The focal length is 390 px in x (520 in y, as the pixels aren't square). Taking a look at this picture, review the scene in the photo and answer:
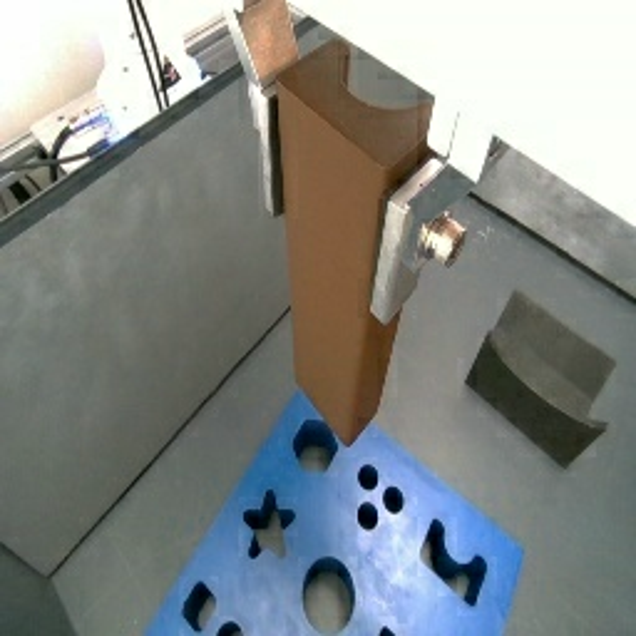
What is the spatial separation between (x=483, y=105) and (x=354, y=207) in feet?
0.17

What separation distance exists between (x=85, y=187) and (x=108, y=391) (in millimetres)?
168

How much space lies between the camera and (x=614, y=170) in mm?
64

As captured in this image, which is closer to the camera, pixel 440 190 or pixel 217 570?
pixel 440 190

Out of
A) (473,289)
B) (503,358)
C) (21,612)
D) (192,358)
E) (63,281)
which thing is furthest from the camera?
(473,289)

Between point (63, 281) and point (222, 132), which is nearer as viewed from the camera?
point (63, 281)

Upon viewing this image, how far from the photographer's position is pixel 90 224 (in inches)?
14.90

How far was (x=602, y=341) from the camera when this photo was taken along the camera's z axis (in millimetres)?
481

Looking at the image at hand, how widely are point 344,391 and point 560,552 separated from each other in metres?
0.32

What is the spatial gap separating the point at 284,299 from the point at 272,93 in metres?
0.37

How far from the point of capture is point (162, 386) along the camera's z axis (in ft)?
1.37

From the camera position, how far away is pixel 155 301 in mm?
412

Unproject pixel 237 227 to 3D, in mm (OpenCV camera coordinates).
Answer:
(-87, -83, 460)

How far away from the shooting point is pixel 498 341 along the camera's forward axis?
474 mm

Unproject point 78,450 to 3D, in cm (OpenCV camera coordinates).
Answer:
(-22.6, 9.5, 37.5)

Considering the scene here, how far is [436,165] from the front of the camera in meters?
0.11

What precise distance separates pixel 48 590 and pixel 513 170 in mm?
676

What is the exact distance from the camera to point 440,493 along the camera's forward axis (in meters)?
0.35

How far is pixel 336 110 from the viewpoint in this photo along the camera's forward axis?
0.386ft

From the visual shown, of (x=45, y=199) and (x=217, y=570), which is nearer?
(x=217, y=570)

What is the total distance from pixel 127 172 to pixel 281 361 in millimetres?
228

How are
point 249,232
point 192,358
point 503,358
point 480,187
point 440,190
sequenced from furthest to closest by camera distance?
point 480,187, point 249,232, point 192,358, point 503,358, point 440,190

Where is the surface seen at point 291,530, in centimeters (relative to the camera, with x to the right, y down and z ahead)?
(-1.6, 13.7, 33.8)
